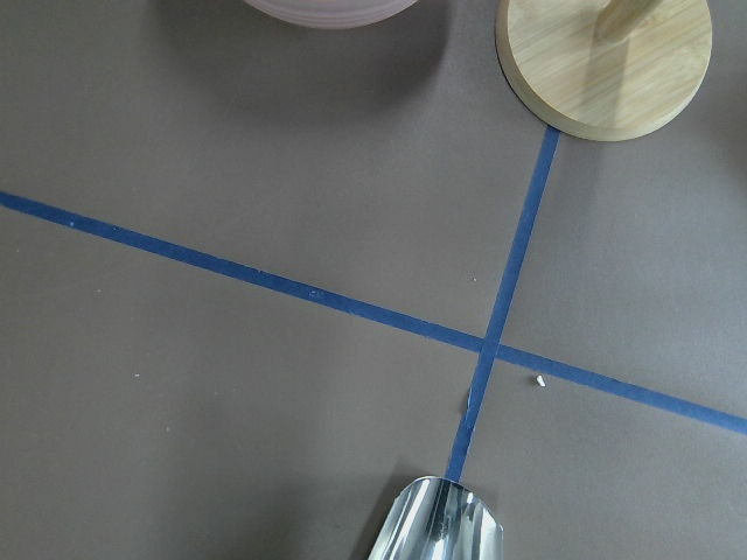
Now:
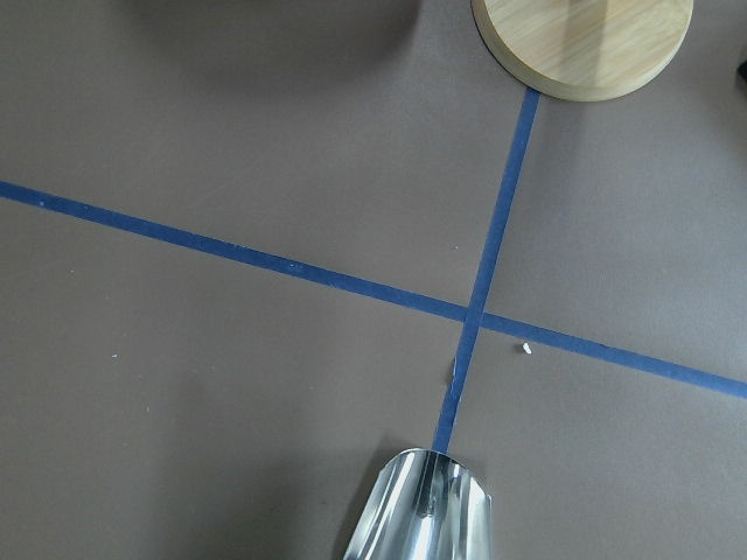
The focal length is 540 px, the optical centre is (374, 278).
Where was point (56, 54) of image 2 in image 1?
[91, 78]
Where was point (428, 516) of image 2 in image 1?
[441, 540]
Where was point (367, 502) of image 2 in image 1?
[381, 528]
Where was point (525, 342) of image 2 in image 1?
[539, 375]
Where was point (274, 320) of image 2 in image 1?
[295, 345]
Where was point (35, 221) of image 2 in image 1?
[65, 240]
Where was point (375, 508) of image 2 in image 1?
[389, 534]
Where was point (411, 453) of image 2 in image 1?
[425, 480]
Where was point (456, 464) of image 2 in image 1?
[469, 492]
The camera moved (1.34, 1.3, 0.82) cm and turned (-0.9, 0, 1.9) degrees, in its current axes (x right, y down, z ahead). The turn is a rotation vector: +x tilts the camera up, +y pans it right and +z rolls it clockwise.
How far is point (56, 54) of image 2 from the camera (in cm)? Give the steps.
Match in image 1: (91, 78)
Lens distortion: small
Corrected for the turn = (91, 78) rotated by (0.9, 0, -1.9) degrees = (83, 78)
Disparity in x = 83 - 56 = 27 px
Pixels from centre = 83 - 374 = -291 px
Depth = (focal length * move right - pixels from centre * move ahead) / disparity = (540 * 1.34 - (-291) * 0.82) / 27 = (723.6 - (-238.62)) / 27 = 962.22 / 27 = 35.6 cm
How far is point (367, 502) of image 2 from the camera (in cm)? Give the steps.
Match in image 1: (381, 528)
Lens distortion: small
Corrected for the turn = (381, 528) rotated by (0.9, 0, -1.9) degrees = (389, 517)
Disparity in x = 389 - 367 = 22 px
Pixels from centre = 389 - 374 = 15 px
Depth = (focal length * move right - pixels from centre * move ahead) / disparity = (540 * 1.34 - 15 * 0.82) / 22 = (723.6 - 12.3) / 22 = 711.3 / 22 = 32.3 cm
